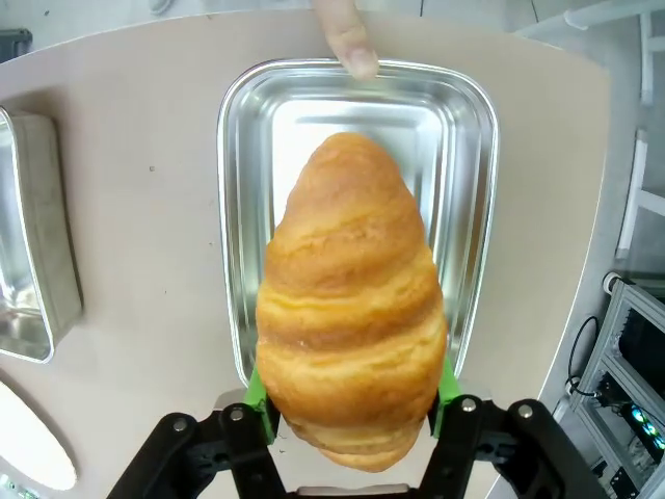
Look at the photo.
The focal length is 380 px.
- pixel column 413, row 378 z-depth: 4 inches
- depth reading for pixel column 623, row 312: 43 inches
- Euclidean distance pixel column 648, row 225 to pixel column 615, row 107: 20 inches
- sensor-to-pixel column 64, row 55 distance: 7 inches
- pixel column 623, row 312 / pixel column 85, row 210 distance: 61 inches
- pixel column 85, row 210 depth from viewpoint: 9 inches
